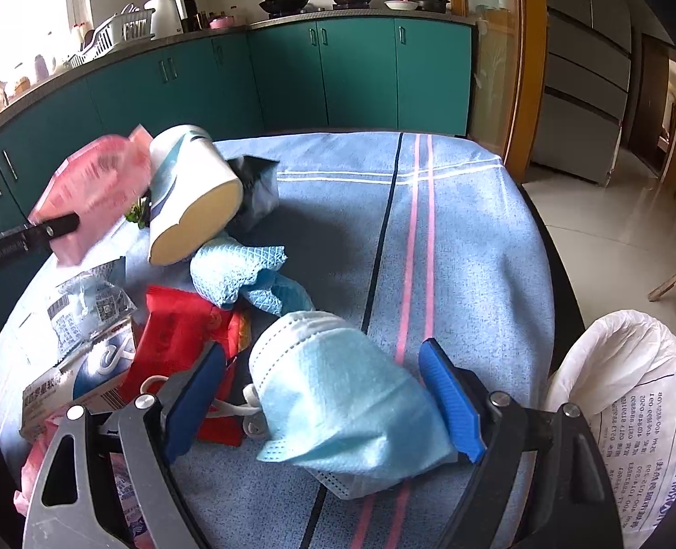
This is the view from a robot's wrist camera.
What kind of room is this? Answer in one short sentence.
It is a kitchen with green cabinets.
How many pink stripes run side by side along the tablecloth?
Two pink stripes
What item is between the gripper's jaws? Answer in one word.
Mask
quick q: the blue rag located at [242, 270] farther from cam than the blue-clothed table located at [464, 246]? Return a boolean.
False
